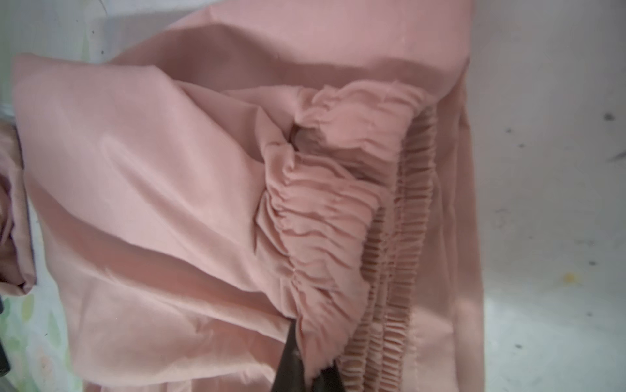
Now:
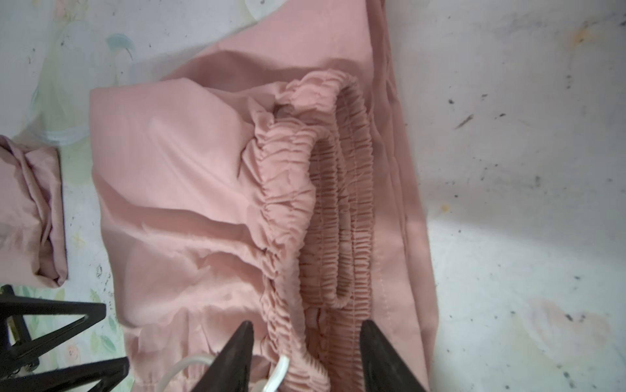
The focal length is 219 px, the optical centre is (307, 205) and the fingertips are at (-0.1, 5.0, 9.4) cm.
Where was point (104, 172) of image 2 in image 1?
[42, 180]
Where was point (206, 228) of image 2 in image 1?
[205, 286]
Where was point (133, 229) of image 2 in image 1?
[91, 268]
